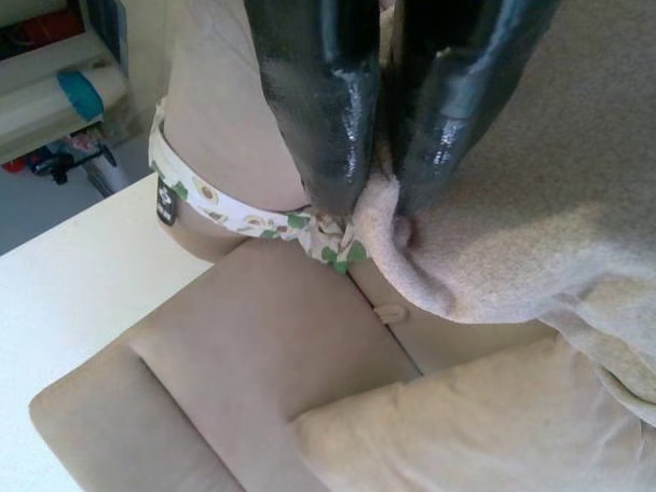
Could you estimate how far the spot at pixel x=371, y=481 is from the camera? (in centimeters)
67.5 cm
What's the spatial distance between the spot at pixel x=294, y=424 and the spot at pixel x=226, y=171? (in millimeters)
499 mm
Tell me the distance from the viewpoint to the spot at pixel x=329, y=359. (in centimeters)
85.2 cm
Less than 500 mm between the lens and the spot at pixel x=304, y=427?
No
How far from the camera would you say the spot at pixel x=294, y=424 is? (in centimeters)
81.5 cm
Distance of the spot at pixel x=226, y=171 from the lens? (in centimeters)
58.5 cm
